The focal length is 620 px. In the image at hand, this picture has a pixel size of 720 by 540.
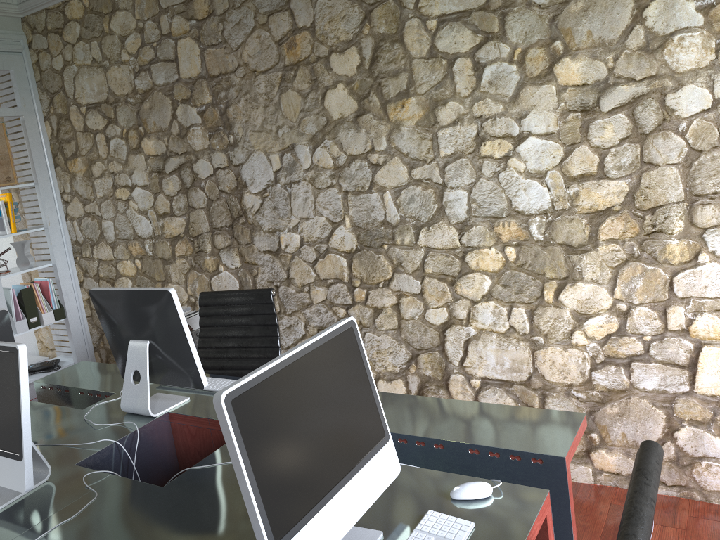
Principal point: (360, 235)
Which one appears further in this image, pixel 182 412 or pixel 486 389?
pixel 486 389

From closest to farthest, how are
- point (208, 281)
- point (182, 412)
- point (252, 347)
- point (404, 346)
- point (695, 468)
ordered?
point (182, 412) < point (695, 468) < point (252, 347) < point (404, 346) < point (208, 281)

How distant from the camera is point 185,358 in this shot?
91.6 inches

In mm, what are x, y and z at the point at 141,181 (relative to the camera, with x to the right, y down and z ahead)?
(-1369, -335, 3905)

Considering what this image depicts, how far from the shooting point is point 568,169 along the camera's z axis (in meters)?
2.56

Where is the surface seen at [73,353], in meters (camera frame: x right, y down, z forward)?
(-2.04, 0.84, 4.43)

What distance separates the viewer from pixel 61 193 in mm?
4367

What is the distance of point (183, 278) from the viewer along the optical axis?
12.8ft

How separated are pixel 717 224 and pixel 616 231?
1.16ft

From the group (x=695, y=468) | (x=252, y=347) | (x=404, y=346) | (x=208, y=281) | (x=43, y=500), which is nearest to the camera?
(x=43, y=500)

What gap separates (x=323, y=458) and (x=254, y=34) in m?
2.47

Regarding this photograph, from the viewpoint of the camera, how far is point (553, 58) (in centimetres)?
250

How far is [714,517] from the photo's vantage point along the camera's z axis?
8.01 feet

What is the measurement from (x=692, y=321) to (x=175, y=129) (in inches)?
112

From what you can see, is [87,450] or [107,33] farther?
[107,33]

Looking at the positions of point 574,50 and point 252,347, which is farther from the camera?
point 252,347

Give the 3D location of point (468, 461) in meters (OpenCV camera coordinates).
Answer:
(0.32, 0.66, 1.83)

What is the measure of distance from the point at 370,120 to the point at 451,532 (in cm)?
199

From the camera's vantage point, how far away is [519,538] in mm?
1370

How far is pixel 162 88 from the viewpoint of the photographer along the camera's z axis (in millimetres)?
3662

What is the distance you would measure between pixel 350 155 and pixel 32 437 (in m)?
1.82

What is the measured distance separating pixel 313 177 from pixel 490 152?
0.96m

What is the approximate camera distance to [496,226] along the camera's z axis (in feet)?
9.06
